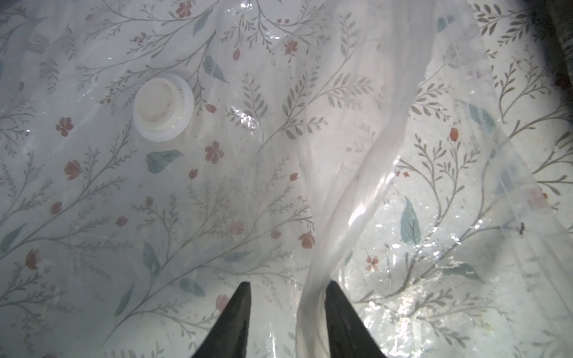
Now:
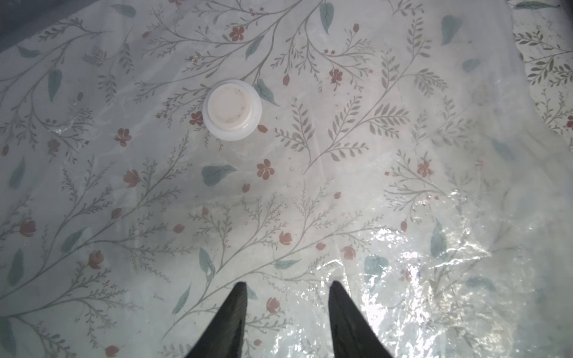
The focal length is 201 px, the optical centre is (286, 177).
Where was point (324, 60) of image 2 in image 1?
[277, 31]
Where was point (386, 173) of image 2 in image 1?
[348, 149]
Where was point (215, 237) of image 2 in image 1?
[160, 230]
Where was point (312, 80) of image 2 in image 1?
[265, 53]
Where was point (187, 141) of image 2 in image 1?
[131, 126]
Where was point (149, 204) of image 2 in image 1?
[91, 197]
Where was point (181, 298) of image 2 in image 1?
[123, 298]
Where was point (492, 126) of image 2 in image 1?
[468, 90]
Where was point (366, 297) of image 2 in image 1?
hidden
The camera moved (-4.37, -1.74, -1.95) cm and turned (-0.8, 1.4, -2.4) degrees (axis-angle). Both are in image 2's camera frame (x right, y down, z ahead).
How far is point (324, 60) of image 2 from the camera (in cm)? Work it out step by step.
Same point in image 1: (277, 31)
Lens distortion: small, but non-square pixels can throw off triangulation
Depth ≈ 19.4 cm
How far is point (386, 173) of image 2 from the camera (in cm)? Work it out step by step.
Same point in image 1: (348, 149)
Lens distortion: small
Without the rotation = (348, 149) rotated by (0.8, -1.4, 2.4) degrees = (344, 149)
Shift in x = 344 − 386 = -42 px
Pixels from centre = 344 − 286 = 58 px
Depth = (focal length × move right − pixels from centre × move ahead) / shift = (201 × (-4.37) − 58 × (-1.95)) / (-42) = (-878.37 − (-113.1)) / (-42) = -765.27 / (-42) = 18.2 cm
